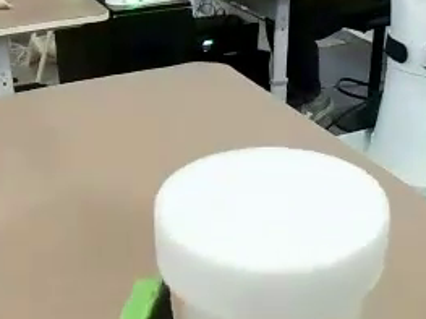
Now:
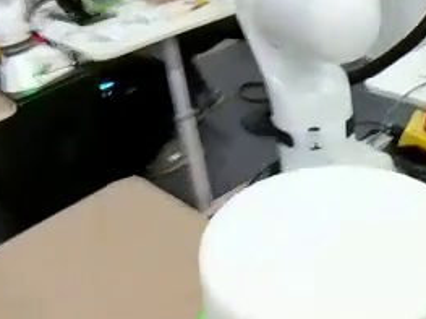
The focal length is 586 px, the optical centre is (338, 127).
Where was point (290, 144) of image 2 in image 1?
[403, 59]
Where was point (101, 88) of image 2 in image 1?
[199, 43]
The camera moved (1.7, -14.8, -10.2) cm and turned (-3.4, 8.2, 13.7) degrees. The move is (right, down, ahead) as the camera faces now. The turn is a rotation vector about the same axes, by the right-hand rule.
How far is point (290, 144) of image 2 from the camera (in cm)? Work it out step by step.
Match in image 1: (403, 59)
Lens distortion: small
Without the rotation = (403, 59) rotated by (3.4, -8.2, -13.7) degrees = (298, 20)
Disparity in y = 20 - 144 = -124 px
Pixels from centre = 20 - 127 = -107 px
Depth = (focal length * move down - pixels from centre * move ahead) / disparity = (586 * (-14.8) - (-107) * (-10.2)) / (-124) = (-8672.8 - 1091.4) / (-124) = -9764.2 / (-124) = 78.7 cm
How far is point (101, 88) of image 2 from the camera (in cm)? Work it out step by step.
Match in image 1: (199, 43)
Lens distortion: too large to triangulate
Depth by eye ≈ 256.9 cm
